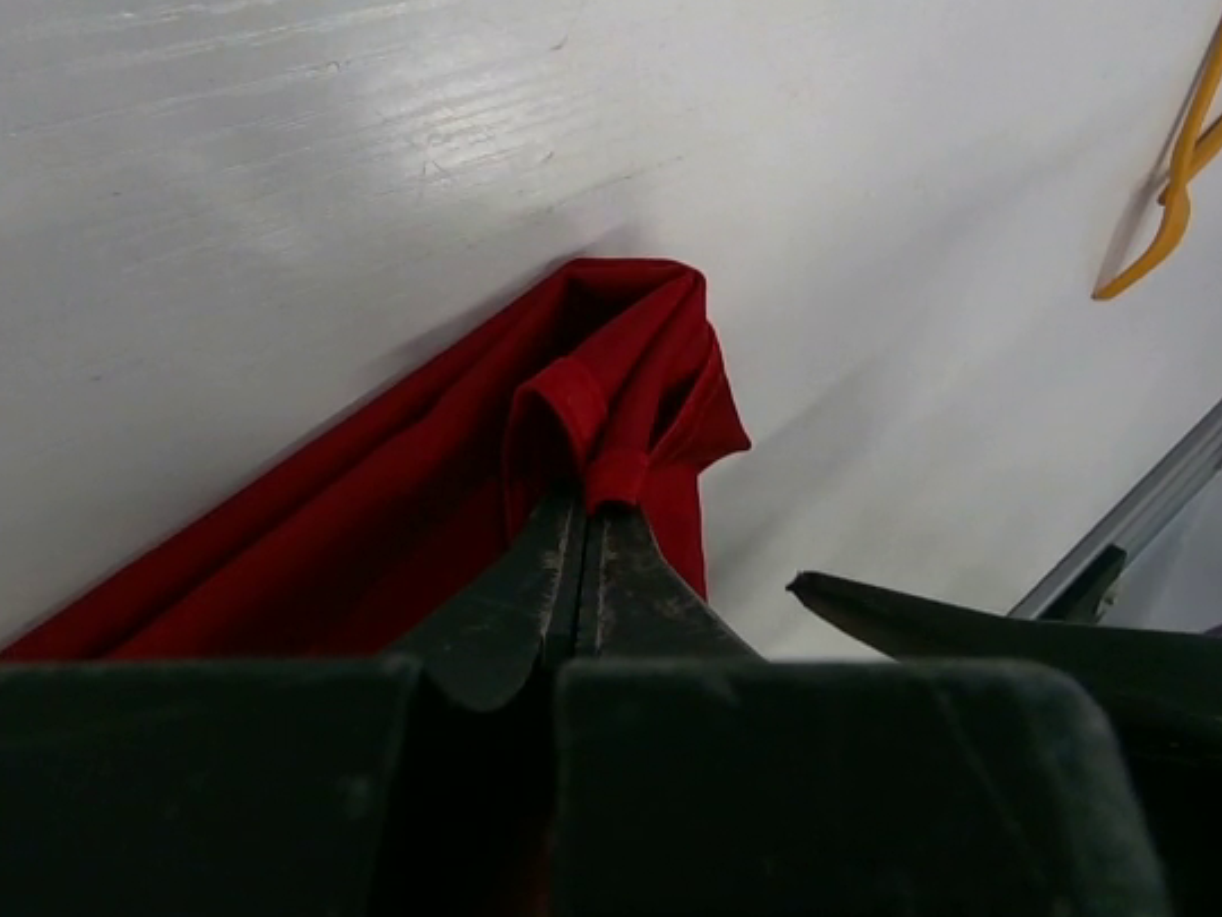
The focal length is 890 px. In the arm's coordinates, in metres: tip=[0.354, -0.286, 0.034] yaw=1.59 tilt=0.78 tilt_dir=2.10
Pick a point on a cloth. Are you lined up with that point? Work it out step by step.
Cloth: pixel (594, 381)
Spot straight below the gripper: (517, 440)
Gap right in the image ≈ 0.000 m
Gap up in the image ≈ 0.022 m
Image right, in the arm's axes = (cos(yaw), sin(yaw)) = (cos(1.59), sin(1.59)) = (-0.019, 1.000)
Image up, in the arm's axes = (-sin(yaw), cos(yaw)) = (-1.000, -0.019)
Move = gap right * image right + gap up * image up = 0.000 * (-0.019, 1.000) + 0.022 * (-1.000, -0.019) = (-0.022, 0.000) m
Target = tip + move = (0.354, -0.286) + (-0.022, 0.000) = (0.332, -0.286) m
Distance to move = sqrt((-0.022)^2 + 0.000^2) = 0.022 m
Lined up (within 0.02 m)? 0.022 >= 0.02, so no
